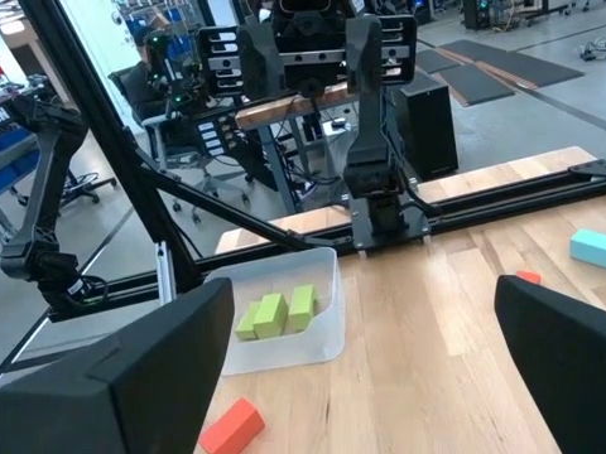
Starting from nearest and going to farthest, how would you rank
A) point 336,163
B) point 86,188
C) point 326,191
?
1. point 326,191
2. point 336,163
3. point 86,188

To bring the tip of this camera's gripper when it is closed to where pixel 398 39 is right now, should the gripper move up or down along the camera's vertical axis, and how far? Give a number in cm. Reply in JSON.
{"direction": "up", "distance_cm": 18.5}

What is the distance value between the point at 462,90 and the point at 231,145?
2.74 meters

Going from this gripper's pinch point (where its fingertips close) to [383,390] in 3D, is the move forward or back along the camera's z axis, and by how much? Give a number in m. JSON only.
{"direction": "forward", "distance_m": 0.331}

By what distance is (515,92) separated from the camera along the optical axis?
3406mm

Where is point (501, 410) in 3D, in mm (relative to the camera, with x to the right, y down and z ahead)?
(193, 178, 377)

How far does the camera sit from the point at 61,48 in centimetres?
54.0

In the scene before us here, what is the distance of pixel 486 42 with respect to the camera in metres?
5.04

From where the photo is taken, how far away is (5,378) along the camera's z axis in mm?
2135

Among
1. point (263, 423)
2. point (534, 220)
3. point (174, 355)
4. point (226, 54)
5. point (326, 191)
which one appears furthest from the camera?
point (326, 191)

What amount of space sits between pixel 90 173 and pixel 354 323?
13.277 feet

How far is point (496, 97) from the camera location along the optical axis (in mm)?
3394

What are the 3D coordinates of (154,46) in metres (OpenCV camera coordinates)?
(-0.669, -0.824, 1.867)

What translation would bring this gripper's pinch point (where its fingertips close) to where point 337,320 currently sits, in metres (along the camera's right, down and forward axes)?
(0.025, 0.098, 0.387)

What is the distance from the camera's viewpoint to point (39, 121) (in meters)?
0.71

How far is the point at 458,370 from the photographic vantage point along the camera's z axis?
1.408 feet

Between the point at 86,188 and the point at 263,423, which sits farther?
the point at 86,188

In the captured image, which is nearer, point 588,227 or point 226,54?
point 226,54

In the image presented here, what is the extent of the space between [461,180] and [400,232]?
21.5cm

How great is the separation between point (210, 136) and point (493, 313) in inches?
69.20

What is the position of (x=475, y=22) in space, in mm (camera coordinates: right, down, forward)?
(2508, -2982, 5609)

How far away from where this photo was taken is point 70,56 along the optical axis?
54.6 cm

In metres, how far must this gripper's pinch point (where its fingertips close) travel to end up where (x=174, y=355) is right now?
0.05

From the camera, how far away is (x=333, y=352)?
19.57 inches

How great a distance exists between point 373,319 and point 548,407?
462mm

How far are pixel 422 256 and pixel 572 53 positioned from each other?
14.722ft
